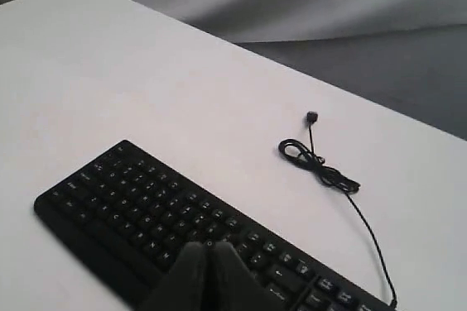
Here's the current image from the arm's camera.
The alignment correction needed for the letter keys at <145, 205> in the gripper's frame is 59mm to the left and 108mm down.
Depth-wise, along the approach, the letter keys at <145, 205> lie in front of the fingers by 306mm.
